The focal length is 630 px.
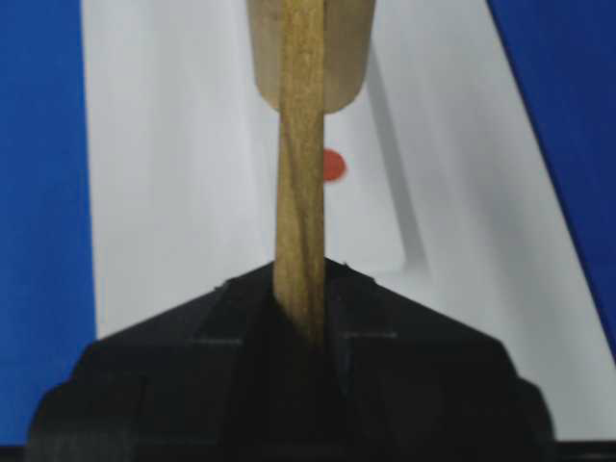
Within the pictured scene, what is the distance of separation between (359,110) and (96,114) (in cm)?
14.5

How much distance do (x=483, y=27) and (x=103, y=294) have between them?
0.258m

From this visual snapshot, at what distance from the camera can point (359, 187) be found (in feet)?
1.045

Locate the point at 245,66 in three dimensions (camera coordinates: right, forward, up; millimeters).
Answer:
(-33, 355, 98)

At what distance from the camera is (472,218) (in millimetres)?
316

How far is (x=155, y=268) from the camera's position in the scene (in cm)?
31.0

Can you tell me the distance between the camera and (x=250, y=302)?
10.0 centimetres

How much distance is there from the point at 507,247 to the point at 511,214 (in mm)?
19

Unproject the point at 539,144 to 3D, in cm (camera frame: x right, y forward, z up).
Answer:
(12.6, 33.5, 5.1)

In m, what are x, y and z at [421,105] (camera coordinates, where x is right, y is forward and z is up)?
(0.064, 0.343, 0.074)

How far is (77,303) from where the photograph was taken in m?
0.303

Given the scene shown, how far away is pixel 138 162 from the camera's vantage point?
33.4 cm

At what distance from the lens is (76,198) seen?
0.324 meters

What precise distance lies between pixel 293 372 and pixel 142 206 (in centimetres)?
22.9

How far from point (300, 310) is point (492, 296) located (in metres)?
0.207

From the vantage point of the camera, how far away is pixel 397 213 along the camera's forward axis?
0.318 m

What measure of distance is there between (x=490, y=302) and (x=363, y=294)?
20.9 centimetres

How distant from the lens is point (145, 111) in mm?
346
